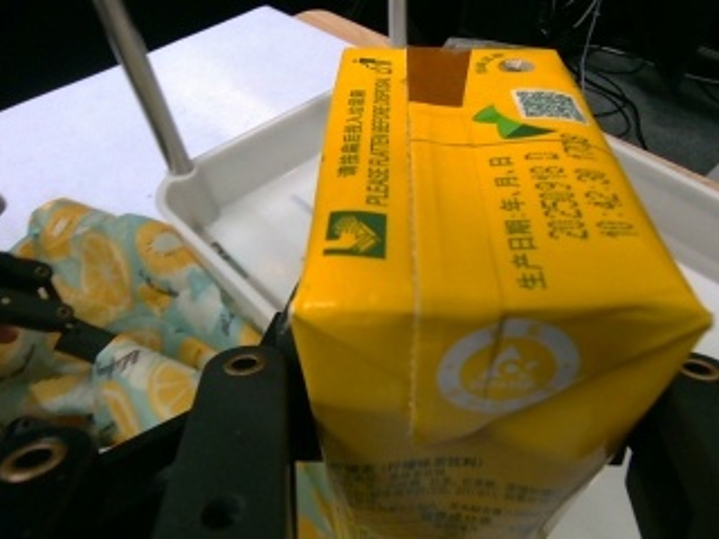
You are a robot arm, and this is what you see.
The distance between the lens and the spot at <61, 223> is 32.0cm.
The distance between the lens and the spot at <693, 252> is 24.8cm.
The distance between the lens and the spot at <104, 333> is 25.4cm.
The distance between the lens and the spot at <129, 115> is 43.6cm.
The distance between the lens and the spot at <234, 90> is 45.0cm.
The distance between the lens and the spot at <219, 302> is 23.7cm.
